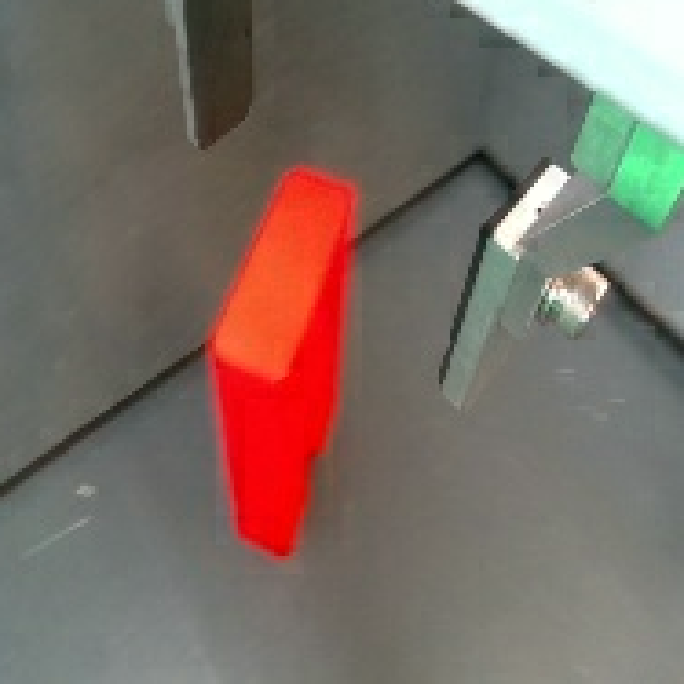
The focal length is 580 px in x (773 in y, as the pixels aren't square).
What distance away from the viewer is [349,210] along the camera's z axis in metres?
0.191

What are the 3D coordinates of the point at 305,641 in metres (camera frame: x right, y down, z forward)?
(-0.014, 0.088, 0.223)

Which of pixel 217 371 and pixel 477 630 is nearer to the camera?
pixel 217 371

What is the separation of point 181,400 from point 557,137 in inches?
9.24

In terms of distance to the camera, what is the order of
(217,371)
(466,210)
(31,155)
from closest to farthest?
1. (217,371)
2. (31,155)
3. (466,210)

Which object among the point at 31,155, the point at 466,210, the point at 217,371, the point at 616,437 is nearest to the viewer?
the point at 217,371

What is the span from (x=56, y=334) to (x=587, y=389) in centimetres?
24.9

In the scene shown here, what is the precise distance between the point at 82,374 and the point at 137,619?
0.273ft

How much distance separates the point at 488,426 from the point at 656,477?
76 mm

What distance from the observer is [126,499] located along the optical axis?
0.243 m

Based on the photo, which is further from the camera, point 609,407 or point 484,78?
point 484,78

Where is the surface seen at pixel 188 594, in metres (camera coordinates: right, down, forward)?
(-0.062, 0.077, 0.227)

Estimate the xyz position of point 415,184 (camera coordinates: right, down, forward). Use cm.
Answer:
(4.1, -6.7, 33.1)

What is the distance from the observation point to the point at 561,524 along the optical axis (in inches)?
10.03

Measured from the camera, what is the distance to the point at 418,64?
0.325 meters

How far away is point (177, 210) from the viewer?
0.262m

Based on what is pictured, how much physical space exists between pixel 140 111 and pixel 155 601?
15.9 centimetres

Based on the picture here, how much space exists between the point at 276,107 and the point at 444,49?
0.111 metres

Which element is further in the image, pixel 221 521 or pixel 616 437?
pixel 616 437

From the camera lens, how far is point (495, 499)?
0.258 m

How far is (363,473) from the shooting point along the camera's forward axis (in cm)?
25.8

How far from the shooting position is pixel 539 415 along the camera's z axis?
28.0 centimetres

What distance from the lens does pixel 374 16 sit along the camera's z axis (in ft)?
1.007
